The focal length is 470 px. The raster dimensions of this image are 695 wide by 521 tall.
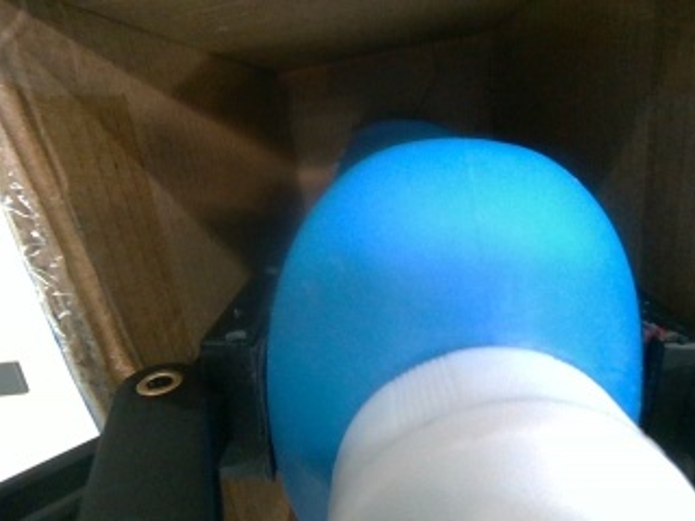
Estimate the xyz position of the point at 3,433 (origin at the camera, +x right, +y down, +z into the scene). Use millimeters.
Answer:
(-207, 105, 302)

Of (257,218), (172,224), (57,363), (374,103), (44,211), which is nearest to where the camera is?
(44,211)

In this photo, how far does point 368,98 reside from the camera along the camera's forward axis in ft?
0.671

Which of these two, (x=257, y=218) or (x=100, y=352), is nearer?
(x=100, y=352)

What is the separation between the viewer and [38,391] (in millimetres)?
290

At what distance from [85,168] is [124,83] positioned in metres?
0.022

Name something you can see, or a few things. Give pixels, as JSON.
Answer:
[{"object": "white cap", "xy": [502, 446]}, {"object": "blue bottle", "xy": [459, 315]}]

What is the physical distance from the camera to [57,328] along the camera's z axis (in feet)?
0.224

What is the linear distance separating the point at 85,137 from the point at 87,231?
0.014m

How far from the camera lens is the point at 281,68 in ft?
0.628

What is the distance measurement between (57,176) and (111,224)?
0.012 metres

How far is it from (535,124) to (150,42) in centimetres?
10.6

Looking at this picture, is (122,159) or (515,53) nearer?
(122,159)

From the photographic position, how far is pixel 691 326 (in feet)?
0.212

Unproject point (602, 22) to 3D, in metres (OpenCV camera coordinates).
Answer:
(0.053, -0.049, 0.093)

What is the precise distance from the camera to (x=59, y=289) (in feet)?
0.221

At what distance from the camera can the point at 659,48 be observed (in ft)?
0.241

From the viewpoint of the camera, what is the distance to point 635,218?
0.088 metres
